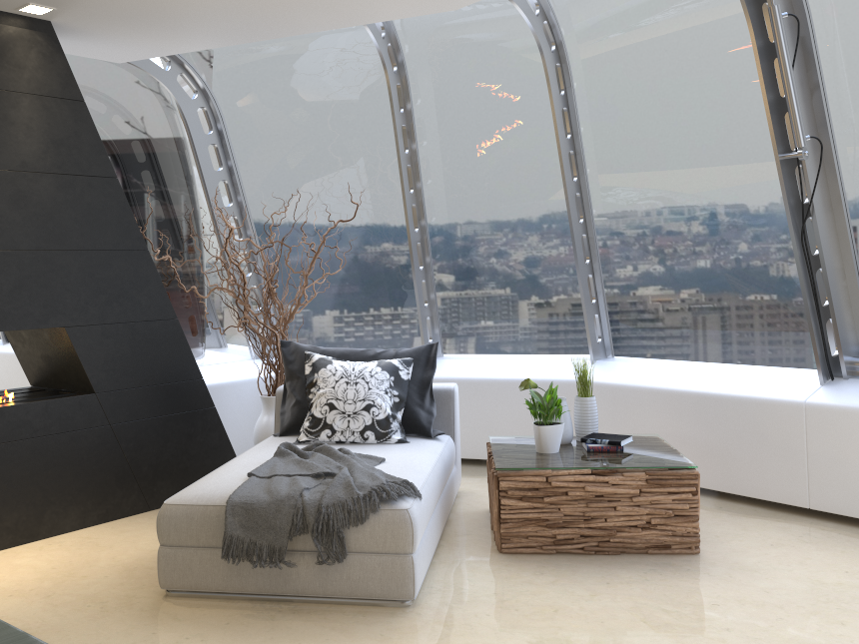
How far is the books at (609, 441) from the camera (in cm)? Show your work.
Edge pixels: (579, 439), (632, 441)
Physical size ≈ 28.1 cm
Size in pixels = √((632 - 579)² + (441 - 439)²) = 53 px
Focal length ≈ 890 px
Distance from the camera = focal length · physical size / size in pixels = 890 · 28.1 / 53 = 471.9 cm
